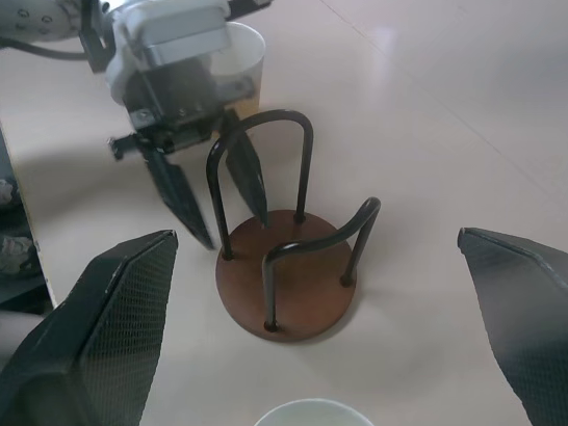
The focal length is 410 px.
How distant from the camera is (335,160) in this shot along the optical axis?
0.36m

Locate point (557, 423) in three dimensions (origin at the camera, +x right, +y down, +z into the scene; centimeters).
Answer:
(4.6, 3.5, 6.9)

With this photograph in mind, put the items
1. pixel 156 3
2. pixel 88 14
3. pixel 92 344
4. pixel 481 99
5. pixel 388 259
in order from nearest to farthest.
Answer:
pixel 92 344 → pixel 156 3 → pixel 88 14 → pixel 388 259 → pixel 481 99

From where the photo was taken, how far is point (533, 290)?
74mm

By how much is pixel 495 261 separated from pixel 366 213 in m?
0.13

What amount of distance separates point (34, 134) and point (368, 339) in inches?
13.95

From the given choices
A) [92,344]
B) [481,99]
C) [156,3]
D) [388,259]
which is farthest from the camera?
[481,99]

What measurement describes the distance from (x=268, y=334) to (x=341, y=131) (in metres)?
0.20

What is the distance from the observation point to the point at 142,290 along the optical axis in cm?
7.9

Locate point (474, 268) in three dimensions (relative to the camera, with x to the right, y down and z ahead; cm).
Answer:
(4.5, 1.3, 9.6)

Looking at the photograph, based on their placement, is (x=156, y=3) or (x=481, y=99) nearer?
(x=156, y=3)

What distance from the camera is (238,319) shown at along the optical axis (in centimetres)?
28.5

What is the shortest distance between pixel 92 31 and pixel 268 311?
0.658ft

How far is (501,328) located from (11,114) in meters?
0.47

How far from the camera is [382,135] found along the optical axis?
384mm

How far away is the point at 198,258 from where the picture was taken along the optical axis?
12.30 inches

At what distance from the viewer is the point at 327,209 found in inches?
13.11

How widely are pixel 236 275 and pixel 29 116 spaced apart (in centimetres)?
27.9

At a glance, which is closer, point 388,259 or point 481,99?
point 388,259

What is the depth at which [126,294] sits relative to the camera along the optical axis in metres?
0.07

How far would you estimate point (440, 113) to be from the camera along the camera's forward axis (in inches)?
15.85

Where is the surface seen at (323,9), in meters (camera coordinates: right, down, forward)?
(0.049, -0.252, 0.501)

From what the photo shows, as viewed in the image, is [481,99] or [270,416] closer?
[270,416]
